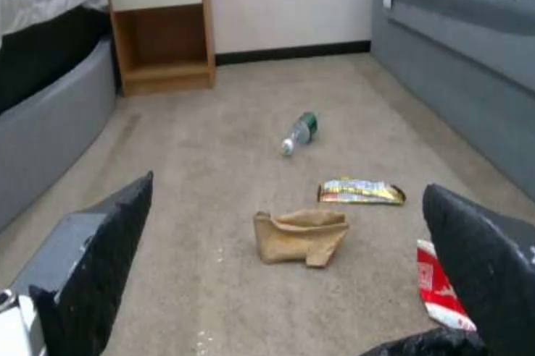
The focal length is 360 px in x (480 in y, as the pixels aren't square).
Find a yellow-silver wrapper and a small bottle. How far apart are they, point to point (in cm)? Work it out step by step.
Yellow-silver wrapper: pixel (346, 190), depth ≈ 88.8 cm
Small bottle: pixel (304, 127), depth ≈ 108.7 cm
Offset in the image plane ≈ 16.6 cm
Depth offset = 108.7 − 88.8 = 19.9 cm
Total distance = √(offset in the image plane² + depth offset²) = √(16.6² + 19.9²) = 25.9 cm
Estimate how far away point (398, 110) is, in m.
1.281
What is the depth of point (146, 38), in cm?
178.4
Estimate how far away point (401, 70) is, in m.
1.480
